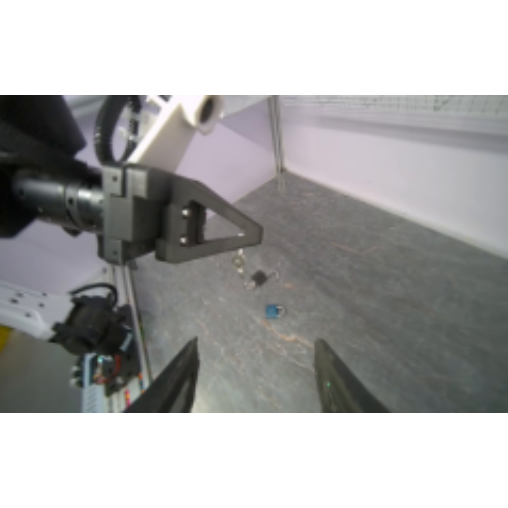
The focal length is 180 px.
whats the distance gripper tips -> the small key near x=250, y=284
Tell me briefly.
The fingertips are 14.2 inches from the small key near x=250, y=284.
